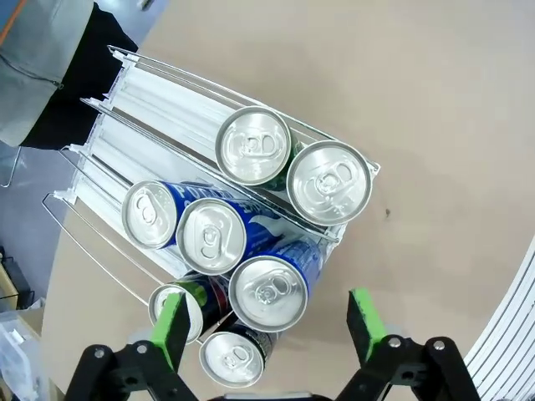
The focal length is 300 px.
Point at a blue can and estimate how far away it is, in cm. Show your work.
Position in the image: (270, 288)
Opposite edges: (239, 265), (310, 294)
Apparent size = sqrt((310 - 239)^2 + (294 - 265)^2) = 77 px
Physical size: about 4.9 cm
Depth = focal length * physical size / apparent size = 300 * 4.9 / 77 = 19.1 cm
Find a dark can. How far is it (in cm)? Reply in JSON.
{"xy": [206, 292], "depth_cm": 23.5}
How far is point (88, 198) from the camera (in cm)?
39.0
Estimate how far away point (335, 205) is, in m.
0.177
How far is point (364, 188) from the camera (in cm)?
17.6
